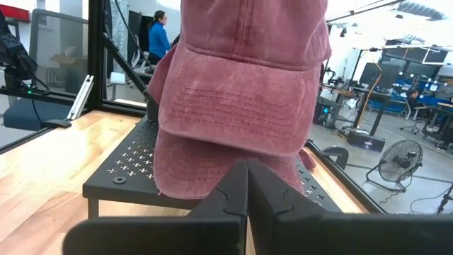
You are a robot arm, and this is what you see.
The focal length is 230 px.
tool tip to the hat near (239, 93), distance please
Answer:
7.5 cm
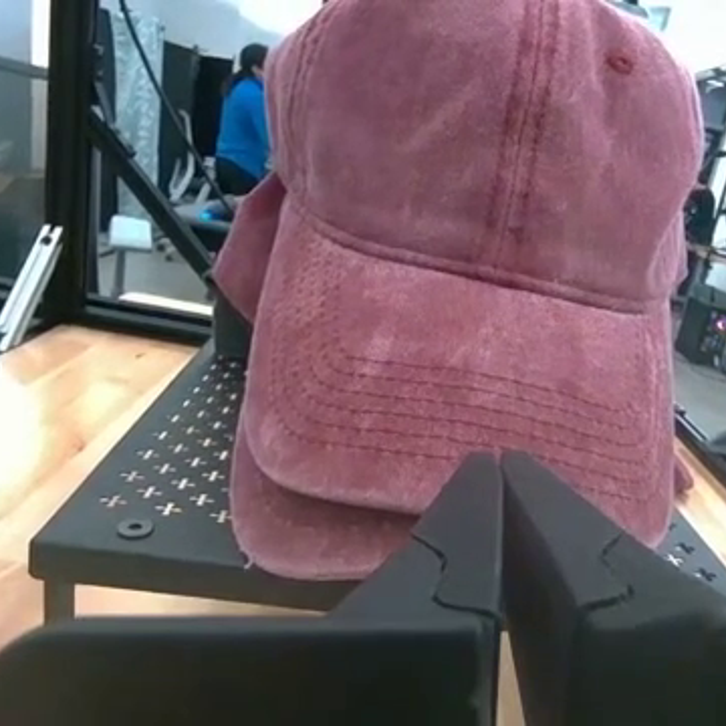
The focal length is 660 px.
tool tip to the hat near (448, 271), distance please
Answer:
8.6 cm
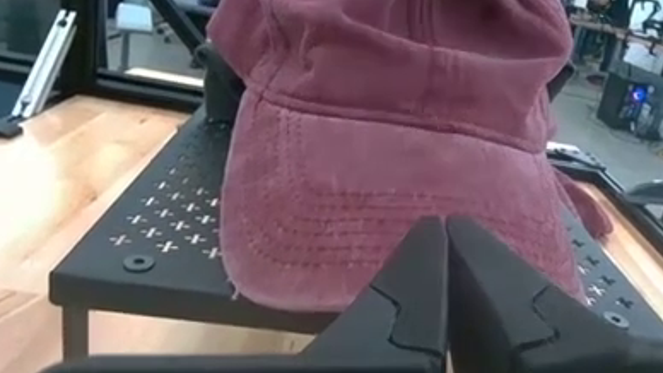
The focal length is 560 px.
tool tip to the hat near (390, 31), distance please
Answer:
13.2 cm
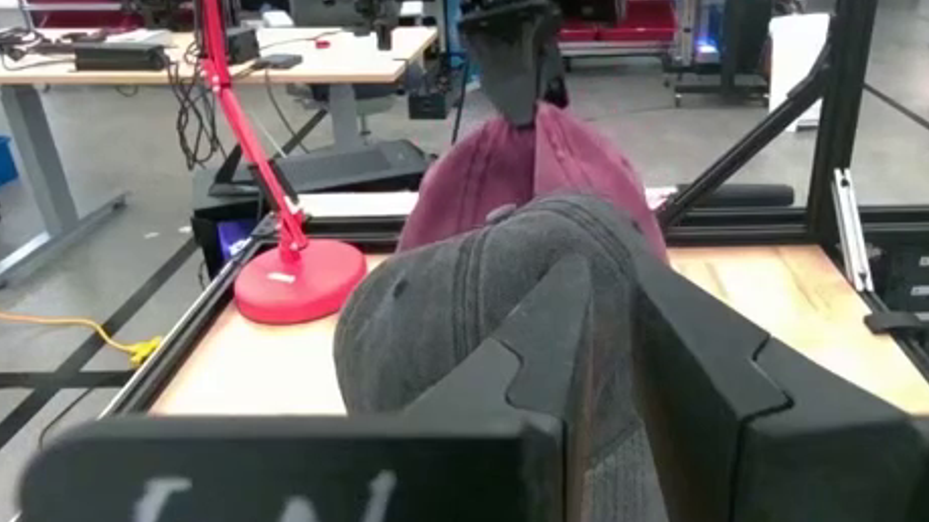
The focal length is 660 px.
tool tip to the maroon cap near (511, 166), distance please
Answer:
26.0 cm
